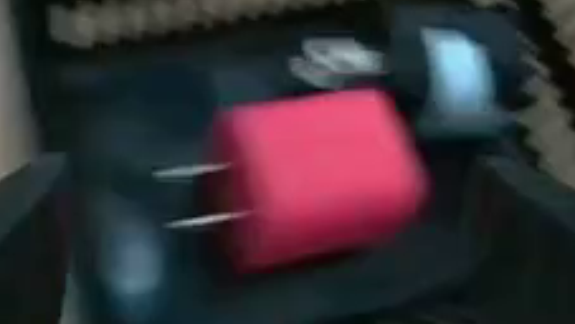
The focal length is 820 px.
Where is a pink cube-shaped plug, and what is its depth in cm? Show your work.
Position in the image: (317, 175)
Edges: (214, 196), (417, 149)
Span in the image = sqrt((417 - 214)^2 + (196 - 149)^2) = 208 px
Actual span ≈ 5.0 cm
Distance from the camera = focal length * actual span / span in the image = 820 * 5.0 / 208 = 19.7 cm
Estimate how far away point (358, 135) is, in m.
0.194
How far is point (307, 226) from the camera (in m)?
0.185
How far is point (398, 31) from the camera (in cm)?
21.7
